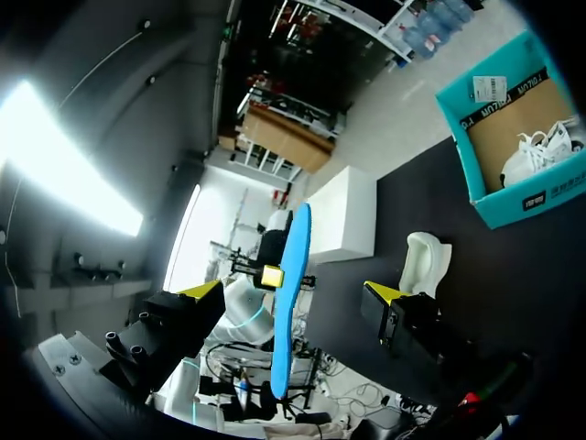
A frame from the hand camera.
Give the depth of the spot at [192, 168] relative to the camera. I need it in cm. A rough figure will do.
484

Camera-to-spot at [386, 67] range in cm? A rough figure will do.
217

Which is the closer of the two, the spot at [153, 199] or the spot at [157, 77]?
spot at [157, 77]

